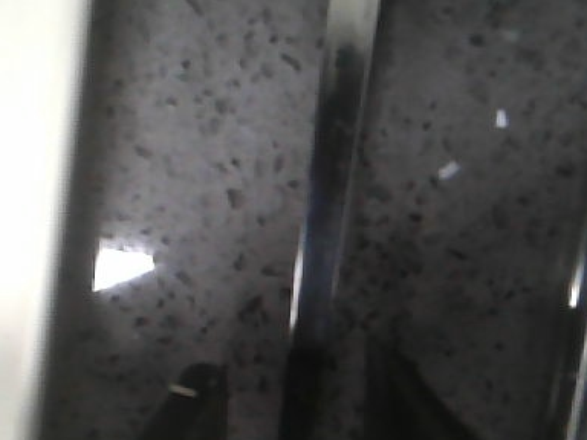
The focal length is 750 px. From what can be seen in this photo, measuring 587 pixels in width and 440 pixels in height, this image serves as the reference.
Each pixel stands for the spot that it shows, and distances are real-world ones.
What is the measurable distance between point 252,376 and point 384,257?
3.1cm

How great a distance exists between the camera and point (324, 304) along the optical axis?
0.13 metres

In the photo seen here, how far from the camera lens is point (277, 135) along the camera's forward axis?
12.6 centimetres

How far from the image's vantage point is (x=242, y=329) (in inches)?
5.15

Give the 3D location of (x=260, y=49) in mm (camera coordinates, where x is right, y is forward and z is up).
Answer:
(-5, 124, 28)

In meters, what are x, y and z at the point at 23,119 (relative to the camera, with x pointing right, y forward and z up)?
(-0.044, 0.122, 0.016)

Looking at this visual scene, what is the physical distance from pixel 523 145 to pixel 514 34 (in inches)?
0.73

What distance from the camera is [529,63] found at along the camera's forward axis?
0.13 meters

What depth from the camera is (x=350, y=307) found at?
13.1 centimetres

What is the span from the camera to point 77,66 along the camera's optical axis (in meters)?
0.12

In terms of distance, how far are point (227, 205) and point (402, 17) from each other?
0.141 feet

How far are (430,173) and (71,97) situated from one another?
61 mm

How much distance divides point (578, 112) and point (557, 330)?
3.8cm

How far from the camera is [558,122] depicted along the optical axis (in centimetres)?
12.8

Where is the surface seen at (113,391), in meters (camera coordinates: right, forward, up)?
(-0.031, 0.131, -0.030)

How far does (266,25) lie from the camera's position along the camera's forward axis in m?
0.12

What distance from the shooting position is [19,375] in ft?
0.42

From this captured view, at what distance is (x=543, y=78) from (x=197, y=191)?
2.40 inches
